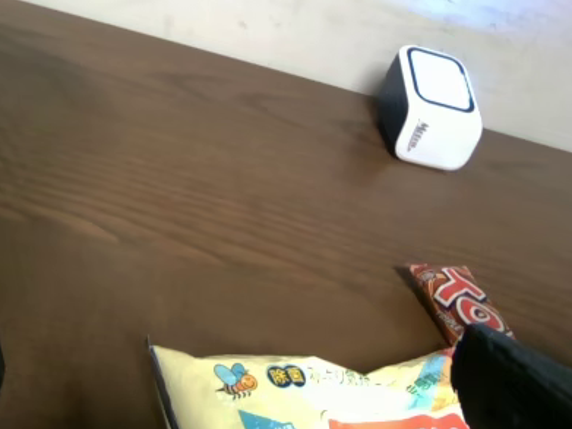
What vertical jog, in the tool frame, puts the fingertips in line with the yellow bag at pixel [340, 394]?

Down 11.4 centimeters.

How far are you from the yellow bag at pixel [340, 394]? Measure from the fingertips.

15.2 centimeters.

